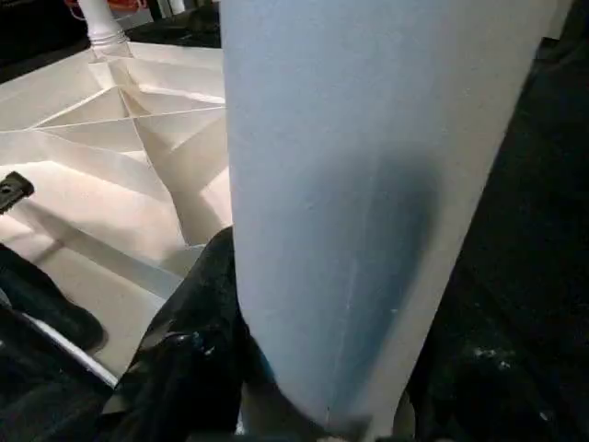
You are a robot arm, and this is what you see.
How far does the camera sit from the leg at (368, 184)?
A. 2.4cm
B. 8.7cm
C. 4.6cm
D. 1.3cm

C.

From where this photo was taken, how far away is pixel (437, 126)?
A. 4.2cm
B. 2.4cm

A.

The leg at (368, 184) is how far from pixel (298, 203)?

1.0cm

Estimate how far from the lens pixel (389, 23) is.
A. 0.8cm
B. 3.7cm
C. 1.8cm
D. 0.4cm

B.

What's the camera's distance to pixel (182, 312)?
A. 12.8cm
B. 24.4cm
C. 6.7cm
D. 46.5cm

C.

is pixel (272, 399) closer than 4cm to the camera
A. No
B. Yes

A.

